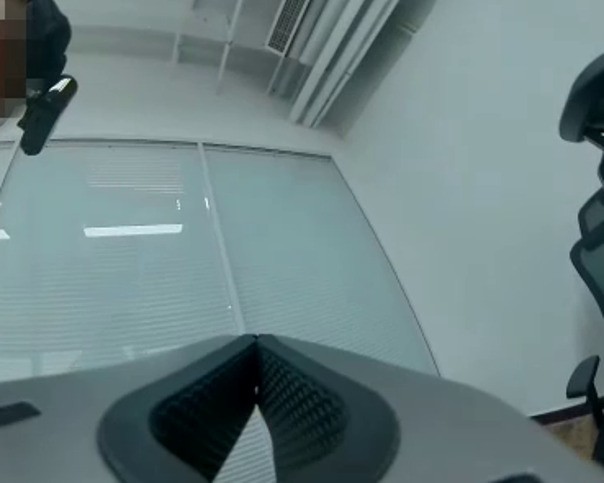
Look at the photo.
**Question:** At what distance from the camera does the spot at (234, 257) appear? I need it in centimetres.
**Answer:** About 113.9 cm.

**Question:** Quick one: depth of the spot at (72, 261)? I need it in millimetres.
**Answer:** About 751 mm.

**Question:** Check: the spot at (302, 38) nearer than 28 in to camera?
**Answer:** No.

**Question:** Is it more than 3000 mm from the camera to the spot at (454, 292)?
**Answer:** No.

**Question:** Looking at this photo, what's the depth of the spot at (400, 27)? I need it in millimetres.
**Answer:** About 1566 mm.

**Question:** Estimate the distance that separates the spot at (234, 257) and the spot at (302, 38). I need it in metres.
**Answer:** About 1.638 m.

